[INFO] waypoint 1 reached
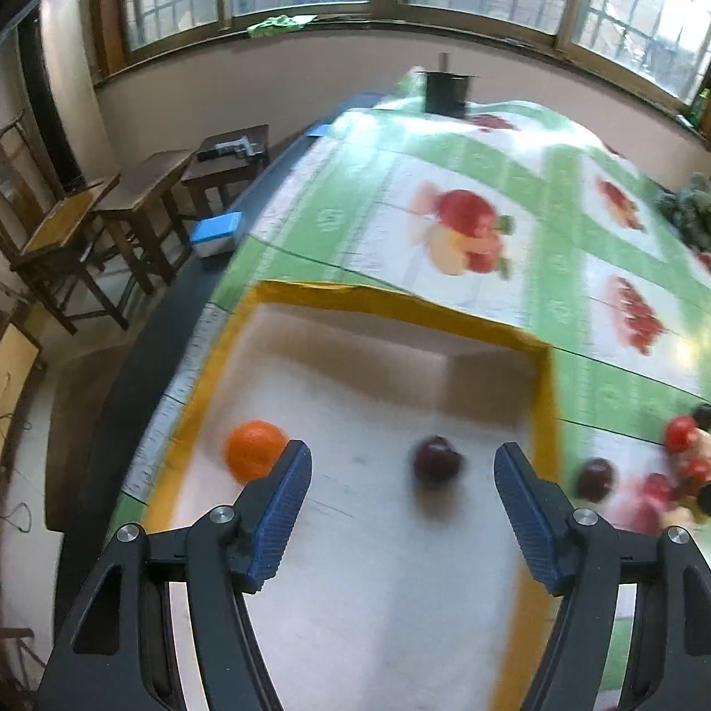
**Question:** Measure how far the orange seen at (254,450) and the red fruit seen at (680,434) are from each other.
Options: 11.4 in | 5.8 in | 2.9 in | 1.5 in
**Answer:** 11.4 in

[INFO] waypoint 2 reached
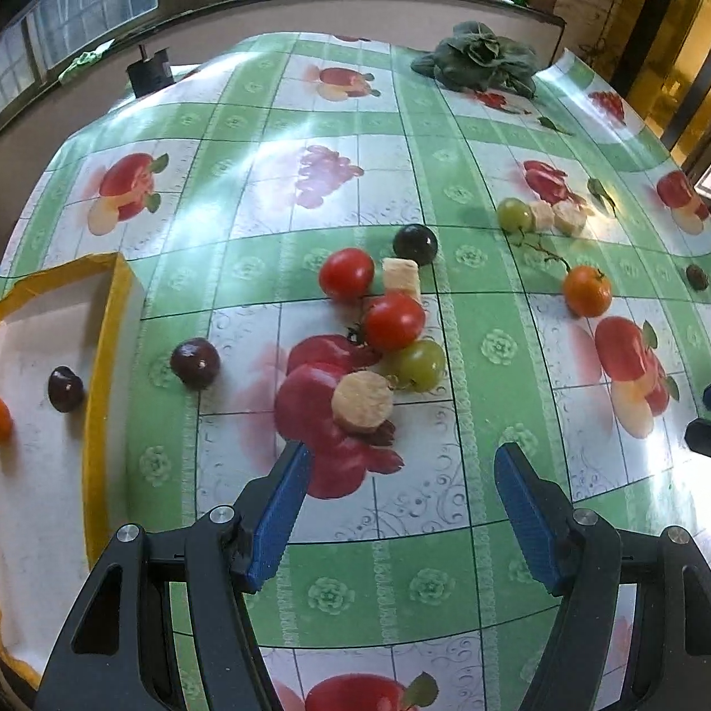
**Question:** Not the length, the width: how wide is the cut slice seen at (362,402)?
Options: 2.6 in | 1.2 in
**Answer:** 1.2 in

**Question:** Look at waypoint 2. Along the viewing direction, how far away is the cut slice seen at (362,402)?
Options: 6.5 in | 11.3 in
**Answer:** 6.5 in

